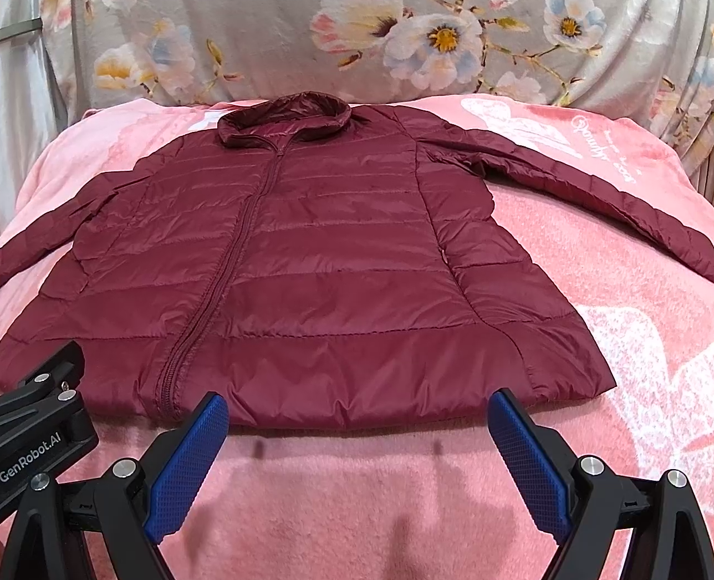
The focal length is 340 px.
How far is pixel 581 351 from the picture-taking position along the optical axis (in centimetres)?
18.0

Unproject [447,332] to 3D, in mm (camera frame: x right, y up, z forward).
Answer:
(52, -24, 191)

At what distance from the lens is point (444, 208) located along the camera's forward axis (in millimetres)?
313

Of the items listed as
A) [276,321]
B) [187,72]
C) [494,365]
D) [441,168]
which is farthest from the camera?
[187,72]

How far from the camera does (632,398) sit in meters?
0.170

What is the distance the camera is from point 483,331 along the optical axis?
188mm

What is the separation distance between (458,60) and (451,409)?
0.718 m

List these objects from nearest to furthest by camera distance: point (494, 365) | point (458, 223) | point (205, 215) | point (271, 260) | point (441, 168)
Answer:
1. point (494, 365)
2. point (271, 260)
3. point (458, 223)
4. point (205, 215)
5. point (441, 168)

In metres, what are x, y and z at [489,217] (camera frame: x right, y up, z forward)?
(0.129, 0.071, 0.311)

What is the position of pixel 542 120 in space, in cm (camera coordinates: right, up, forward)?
(40.7, 37.7, 60.8)

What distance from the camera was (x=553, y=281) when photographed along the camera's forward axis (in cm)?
25.6

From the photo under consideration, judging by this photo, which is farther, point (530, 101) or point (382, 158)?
point (530, 101)

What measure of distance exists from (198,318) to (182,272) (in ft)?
0.223

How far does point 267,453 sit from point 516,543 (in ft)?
0.456

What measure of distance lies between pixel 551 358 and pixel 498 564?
4.61 inches

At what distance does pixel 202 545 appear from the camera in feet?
0.407

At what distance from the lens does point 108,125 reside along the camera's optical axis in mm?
526

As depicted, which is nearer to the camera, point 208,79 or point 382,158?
point 382,158

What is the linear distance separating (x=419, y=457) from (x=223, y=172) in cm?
40.8

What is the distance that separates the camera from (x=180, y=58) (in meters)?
0.556

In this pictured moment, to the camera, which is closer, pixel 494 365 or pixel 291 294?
pixel 494 365

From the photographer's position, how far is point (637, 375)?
18.1 cm

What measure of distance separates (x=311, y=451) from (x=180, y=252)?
212 millimetres
